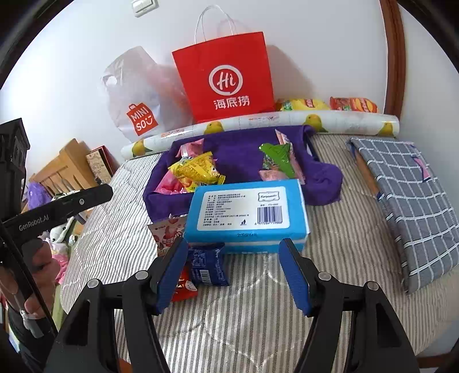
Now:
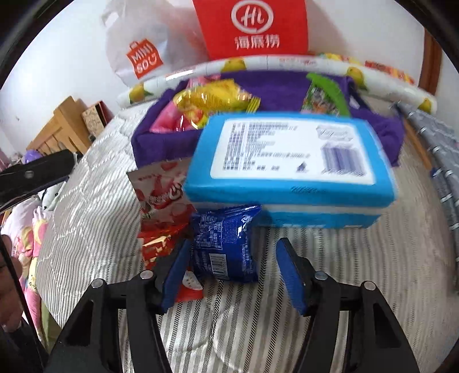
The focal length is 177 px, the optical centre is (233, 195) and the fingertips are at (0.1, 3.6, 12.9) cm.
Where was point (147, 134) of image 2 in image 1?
[155, 194]
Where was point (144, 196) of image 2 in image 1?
[159, 239]
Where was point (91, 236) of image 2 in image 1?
[118, 265]
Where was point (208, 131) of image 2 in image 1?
[194, 200]
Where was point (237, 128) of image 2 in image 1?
[211, 197]
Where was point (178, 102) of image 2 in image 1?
[173, 171]
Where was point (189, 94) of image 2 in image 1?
[180, 167]
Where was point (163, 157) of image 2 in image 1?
[167, 211]
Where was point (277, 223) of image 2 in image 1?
[238, 252]
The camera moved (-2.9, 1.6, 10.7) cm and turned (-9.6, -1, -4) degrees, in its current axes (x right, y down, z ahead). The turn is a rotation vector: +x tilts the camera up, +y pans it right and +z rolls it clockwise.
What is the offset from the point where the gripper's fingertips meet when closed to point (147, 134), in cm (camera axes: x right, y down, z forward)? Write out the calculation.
Match in image 1: (155, 194)
Lens distortion: too large to triangulate
Depth by eye ≈ 19.9 cm
Right of the camera ≈ -11.0 cm
Down from the camera ≈ -7.8 cm
From the fingertips = (right, down, depth) − fingertips = (-11.0, -7.8, 19.9) − (0.1, 3.6, 12.9) = (-11.1, -11.4, 7.0) cm
Between the fingers? no
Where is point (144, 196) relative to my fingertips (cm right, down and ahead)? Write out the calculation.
Match in image 1: (159, 239)
Lens distortion: too large to triangulate
Depth by eye ≈ 15.3 cm
Right of the camera ≈ -8.4 cm
Down from the camera ≈ 0.1 cm
From the fingertips = (right, down, depth) − fingertips = (-8.4, 0.1, 15.3) − (0.1, 3.6, 12.9) = (-8.5, -3.5, 2.4) cm
Between the fingers? no
